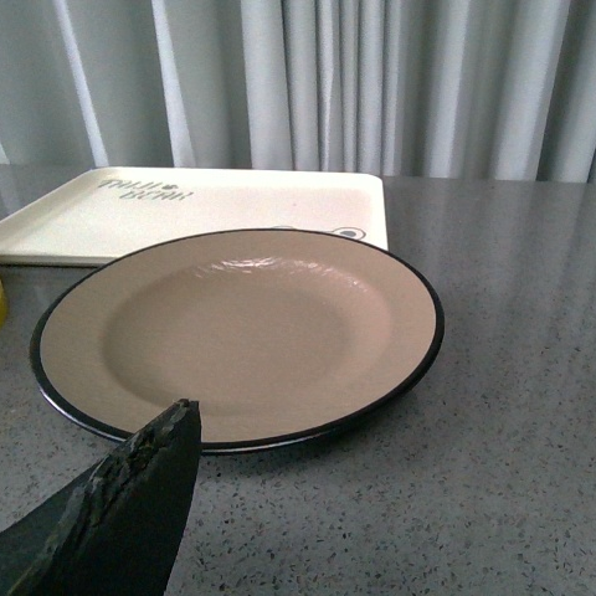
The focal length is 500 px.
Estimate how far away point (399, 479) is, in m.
0.244
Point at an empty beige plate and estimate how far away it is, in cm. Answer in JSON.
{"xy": [251, 330], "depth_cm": 32.5}
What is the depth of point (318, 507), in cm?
22.9
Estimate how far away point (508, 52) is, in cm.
65.1
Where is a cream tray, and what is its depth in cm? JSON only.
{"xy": [176, 211], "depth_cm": 56.3}
